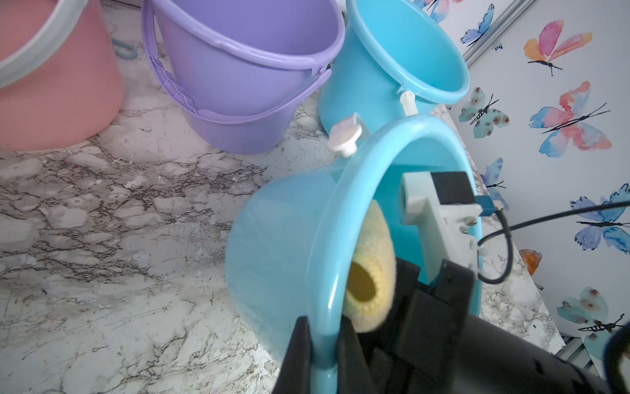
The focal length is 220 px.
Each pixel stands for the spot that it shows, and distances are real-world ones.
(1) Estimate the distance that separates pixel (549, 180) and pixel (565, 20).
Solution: About 33 centimeters
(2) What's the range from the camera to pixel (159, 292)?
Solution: About 24 centimeters
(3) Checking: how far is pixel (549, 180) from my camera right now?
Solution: About 54 centimeters
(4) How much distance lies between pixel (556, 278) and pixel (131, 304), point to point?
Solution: About 83 centimeters
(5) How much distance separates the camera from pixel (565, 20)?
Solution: About 49 centimeters
